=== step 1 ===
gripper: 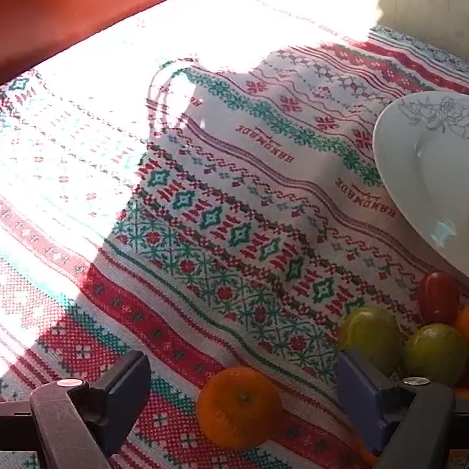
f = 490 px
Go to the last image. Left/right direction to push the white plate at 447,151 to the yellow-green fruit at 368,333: left.
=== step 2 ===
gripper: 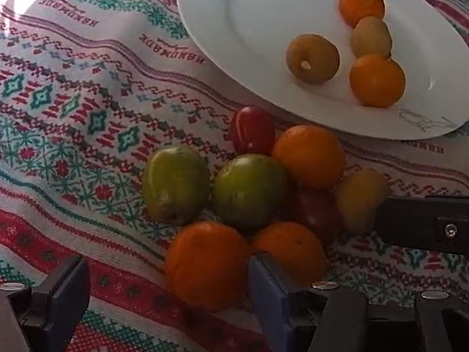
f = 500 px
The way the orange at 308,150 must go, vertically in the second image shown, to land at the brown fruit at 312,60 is up.
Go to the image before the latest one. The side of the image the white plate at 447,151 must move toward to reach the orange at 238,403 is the left.
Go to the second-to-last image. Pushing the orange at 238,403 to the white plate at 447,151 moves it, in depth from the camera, farther
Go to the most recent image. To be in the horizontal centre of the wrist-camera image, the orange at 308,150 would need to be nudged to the left.
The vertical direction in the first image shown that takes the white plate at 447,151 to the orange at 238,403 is down.
